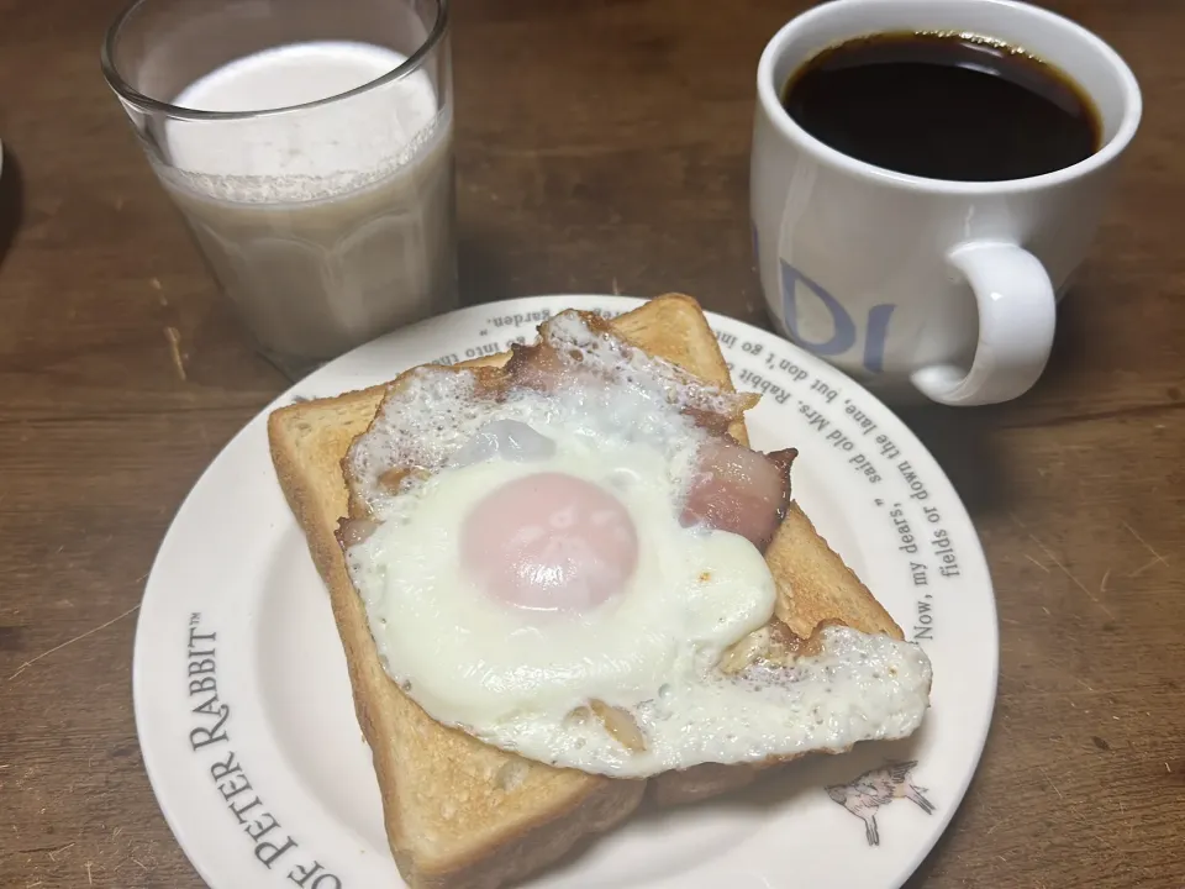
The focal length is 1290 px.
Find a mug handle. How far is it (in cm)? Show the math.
Location: (999, 326)
Opposite edges: (975, 404), (1021, 247)
Apparent span = sqrt((1021 - 975)^2 + (404 - 247)^2) = 164 px
Real span: about 3.9 cm
Distance from the camera = focal length * real span / apparent span = 1290 * 3.9 / 164 = 30.7 cm
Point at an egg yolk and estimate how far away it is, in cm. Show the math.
Location: (549, 543)
Opposite edges: (461, 538), (637, 547)
Apparent span = sqrt((637 - 461)^2 + (547 - 538)^2) = 176 px
Real span: about 4.1 cm
Distance from the camera = focal length * real span / apparent span = 1290 * 4.1 / 176 = 30.1 cm
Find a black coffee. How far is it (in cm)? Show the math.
Location: (944, 108)
Opposite edges: (786, 88), (1100, 127)
Apparent span = sqrt((1100 - 786)^2 + (127 - 88)^2) = 316 px
Real span: about 8.3 cm
Distance from the camera = focal length * real span / apparent span = 1290 * 8.3 / 316 = 33.9 cm
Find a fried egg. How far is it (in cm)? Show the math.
Location: (588, 580)
Opposite edges: (361, 437), (904, 734)
Apparent span = sqrt((904 - 361)^2 + (734 - 437)^2) = 619 px
Real span: about 14.0 cm
Distance from the camera = focal length * real span / apparent span = 1290 * 14.0 / 619 = 29.2 cm
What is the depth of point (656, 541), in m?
0.302
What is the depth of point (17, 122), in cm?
46.2
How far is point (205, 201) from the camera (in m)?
0.334
